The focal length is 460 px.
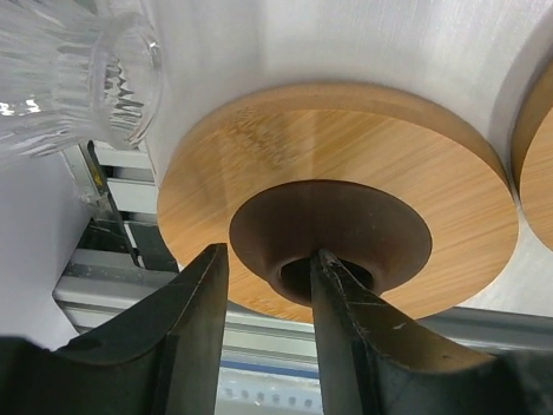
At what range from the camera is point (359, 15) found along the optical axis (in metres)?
0.109

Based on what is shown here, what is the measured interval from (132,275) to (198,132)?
0.139 m

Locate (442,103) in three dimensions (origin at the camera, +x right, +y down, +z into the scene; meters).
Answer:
(0.045, -0.028, 0.124)

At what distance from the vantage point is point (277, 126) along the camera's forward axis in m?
0.122

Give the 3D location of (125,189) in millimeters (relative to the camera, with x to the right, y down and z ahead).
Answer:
(-65, -8, 197)

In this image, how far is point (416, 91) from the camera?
123mm

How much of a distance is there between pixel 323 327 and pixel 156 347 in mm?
48

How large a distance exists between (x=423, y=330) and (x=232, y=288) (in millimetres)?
115

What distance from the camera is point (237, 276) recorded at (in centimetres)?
18.1

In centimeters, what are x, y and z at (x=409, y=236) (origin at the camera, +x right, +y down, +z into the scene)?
(4.1, 0.9, 14.4)

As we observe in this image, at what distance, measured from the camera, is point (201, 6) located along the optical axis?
0.366ft

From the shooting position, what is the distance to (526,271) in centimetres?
17.7

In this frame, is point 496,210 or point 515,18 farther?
point 496,210

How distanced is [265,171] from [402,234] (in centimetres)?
4.6

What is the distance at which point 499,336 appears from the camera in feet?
0.730

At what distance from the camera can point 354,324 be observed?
8.5 cm

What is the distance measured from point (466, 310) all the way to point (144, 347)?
0.604 feet

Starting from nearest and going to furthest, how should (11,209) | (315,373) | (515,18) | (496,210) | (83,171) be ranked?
(515,18) → (496,210) → (11,209) → (83,171) → (315,373)

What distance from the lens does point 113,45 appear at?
0.107 metres

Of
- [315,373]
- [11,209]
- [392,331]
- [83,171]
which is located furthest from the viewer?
[315,373]

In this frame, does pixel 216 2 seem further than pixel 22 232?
No

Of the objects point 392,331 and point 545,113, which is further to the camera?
point 545,113

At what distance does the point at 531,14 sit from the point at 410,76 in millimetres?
29
